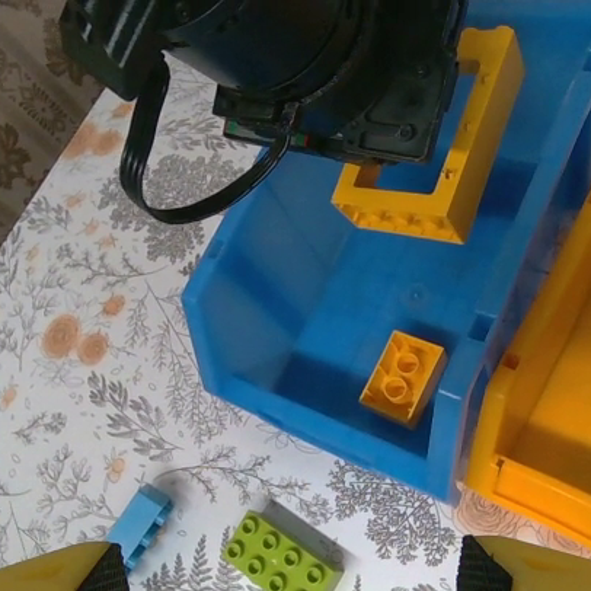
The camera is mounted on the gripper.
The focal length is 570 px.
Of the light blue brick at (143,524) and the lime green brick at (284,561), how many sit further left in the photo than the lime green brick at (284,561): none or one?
one
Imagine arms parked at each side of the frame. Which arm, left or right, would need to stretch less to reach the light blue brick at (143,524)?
left
